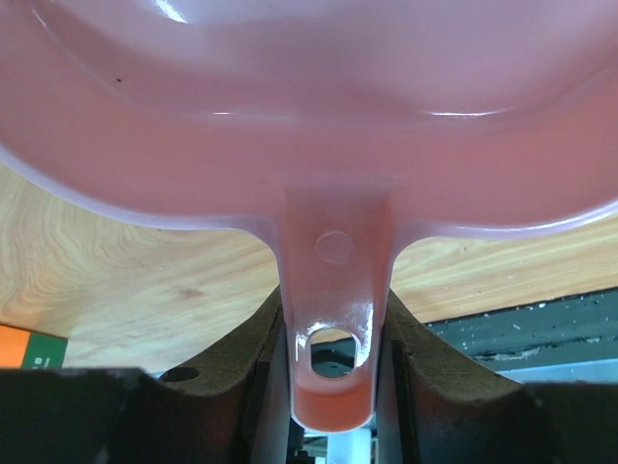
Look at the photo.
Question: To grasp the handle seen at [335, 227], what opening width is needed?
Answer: About 2.4 cm.

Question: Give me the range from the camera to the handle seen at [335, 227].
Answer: That's 9.3 cm.

